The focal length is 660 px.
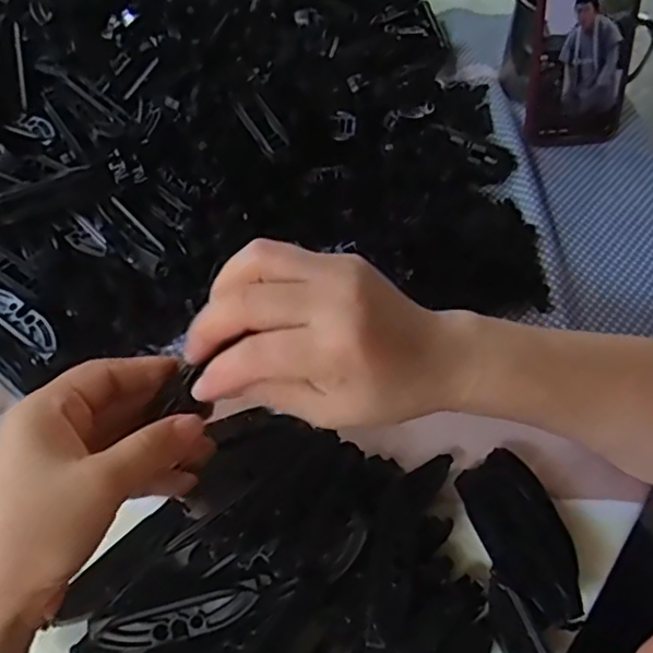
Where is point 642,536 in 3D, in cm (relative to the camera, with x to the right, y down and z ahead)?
(29.3, 19.4, 60.8)

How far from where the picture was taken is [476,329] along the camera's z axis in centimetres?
31.4

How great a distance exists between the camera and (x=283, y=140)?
0.429m

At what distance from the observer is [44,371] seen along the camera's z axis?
393mm

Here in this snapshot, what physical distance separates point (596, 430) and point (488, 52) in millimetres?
422

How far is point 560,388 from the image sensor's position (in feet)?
1.046

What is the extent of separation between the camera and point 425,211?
463 millimetres

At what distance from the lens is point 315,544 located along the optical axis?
310 mm

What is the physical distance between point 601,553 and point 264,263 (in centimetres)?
22.8

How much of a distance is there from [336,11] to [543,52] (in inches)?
6.62

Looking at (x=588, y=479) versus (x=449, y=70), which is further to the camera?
(x=449, y=70)

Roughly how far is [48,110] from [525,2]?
0.368m

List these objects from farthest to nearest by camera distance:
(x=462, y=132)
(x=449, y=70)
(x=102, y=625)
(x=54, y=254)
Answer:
(x=449, y=70)
(x=462, y=132)
(x=54, y=254)
(x=102, y=625)

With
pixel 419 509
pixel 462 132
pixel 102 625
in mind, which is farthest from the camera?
pixel 462 132

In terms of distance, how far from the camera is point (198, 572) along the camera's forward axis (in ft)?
1.045

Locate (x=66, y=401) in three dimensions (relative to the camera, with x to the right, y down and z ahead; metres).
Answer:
(-0.104, 0.030, 0.273)

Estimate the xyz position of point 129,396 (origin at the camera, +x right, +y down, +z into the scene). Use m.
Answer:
(-0.087, 0.031, 0.301)

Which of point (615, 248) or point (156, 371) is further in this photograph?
point (615, 248)

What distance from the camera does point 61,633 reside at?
32.7 cm

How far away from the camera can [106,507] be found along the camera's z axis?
0.251 m

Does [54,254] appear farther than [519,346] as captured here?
Yes

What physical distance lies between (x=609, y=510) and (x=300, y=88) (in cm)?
33.2

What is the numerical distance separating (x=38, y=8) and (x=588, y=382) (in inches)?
17.37
